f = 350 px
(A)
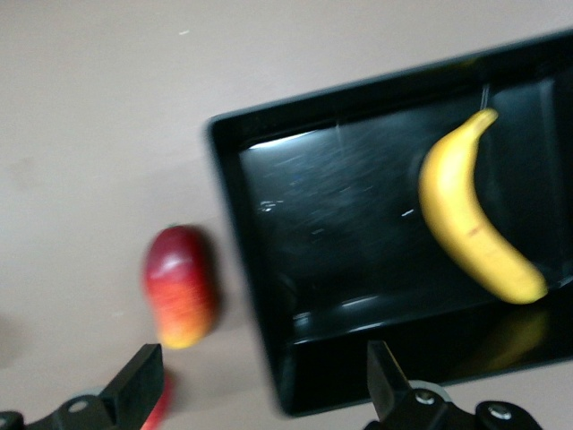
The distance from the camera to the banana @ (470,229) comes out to 0.313m.
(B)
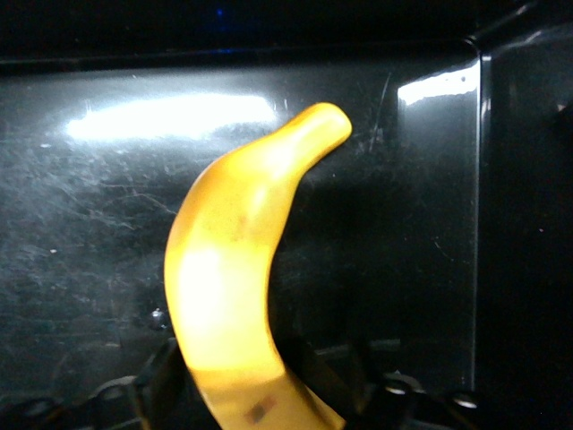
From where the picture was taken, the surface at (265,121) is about 0.143m away.
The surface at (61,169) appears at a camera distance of 0.138m.
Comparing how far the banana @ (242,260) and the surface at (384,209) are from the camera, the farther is the surface at (384,209).
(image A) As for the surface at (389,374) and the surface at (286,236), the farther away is the surface at (286,236).
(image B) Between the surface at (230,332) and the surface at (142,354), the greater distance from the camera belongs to the surface at (142,354).
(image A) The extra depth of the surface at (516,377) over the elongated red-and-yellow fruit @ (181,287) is 0.064m.
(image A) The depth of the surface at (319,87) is 0.335m.
